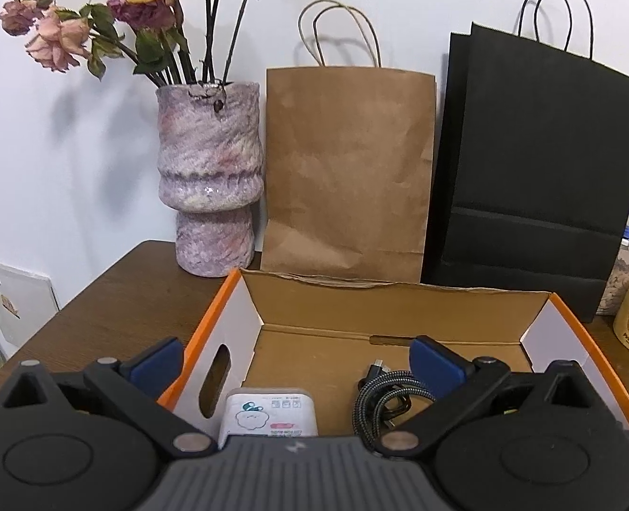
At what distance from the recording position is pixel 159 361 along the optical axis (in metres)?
0.111

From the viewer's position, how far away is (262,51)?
0.406 m

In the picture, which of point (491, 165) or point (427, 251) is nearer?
point (491, 165)

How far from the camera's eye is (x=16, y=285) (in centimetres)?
68.8

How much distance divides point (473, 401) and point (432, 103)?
1.219 ft

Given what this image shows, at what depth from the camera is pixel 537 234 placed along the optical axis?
0.344 meters

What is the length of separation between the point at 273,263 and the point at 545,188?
0.341 meters

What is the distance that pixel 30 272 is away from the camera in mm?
667

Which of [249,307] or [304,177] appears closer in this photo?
[249,307]

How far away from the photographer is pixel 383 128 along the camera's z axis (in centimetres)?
37.5

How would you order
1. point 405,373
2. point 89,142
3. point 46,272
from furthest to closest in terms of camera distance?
point 46,272, point 89,142, point 405,373

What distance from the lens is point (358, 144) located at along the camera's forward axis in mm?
385

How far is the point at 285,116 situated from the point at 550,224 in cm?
33.5

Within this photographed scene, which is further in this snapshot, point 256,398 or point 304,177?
point 304,177

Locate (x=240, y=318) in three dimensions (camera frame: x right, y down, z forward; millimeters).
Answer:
(-64, 55, 302)

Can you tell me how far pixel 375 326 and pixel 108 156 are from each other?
495 mm

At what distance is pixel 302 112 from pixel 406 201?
0.160m

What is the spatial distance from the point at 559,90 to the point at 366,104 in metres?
0.222

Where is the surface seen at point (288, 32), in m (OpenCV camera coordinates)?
(-0.031, -0.286, 0.391)

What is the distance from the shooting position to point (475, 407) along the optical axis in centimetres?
7.4

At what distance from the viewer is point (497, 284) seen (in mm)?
376

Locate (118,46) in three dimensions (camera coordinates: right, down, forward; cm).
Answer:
(-20.9, -22.6, 29.0)

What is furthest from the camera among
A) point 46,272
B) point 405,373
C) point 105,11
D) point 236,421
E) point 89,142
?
point 46,272
